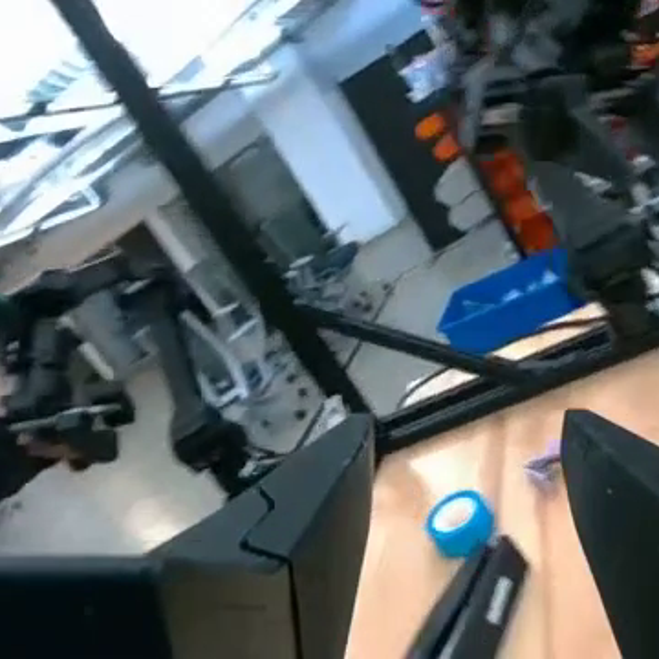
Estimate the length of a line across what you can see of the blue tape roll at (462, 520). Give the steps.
Physical span ≈ 5.9 cm
Edge pixels: (435, 540), (488, 505)
Span in pixels = √((488 - 435)² + (540 - 505)²) = 64 px
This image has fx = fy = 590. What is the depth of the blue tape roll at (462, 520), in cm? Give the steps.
Distance = focal length × physical span / span in pixels = 590 × 5.9 / 64 = 54.4 cm
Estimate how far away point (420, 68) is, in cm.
261.8
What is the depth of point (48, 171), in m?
4.500
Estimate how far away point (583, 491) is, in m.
0.095
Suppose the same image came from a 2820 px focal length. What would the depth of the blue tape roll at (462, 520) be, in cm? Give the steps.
Distance = focal length × physical span / span in pixels = 2820 × 5.9 / 64 = 260.0 cm
